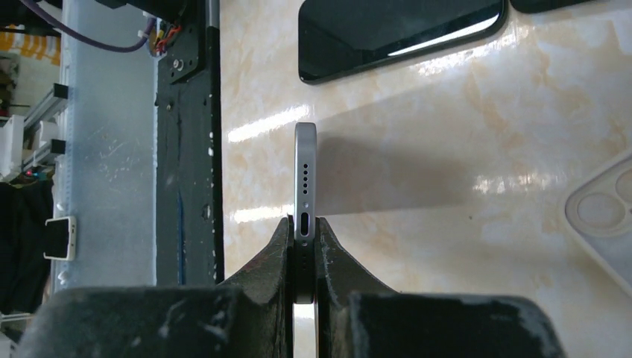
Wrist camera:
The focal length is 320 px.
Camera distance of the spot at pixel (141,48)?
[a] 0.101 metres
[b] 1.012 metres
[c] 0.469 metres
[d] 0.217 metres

[c]

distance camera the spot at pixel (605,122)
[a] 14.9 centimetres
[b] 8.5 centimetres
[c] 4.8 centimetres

[a]

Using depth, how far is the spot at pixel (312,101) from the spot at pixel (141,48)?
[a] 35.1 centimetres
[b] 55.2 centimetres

[a]

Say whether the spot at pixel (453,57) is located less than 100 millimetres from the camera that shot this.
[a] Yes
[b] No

[b]

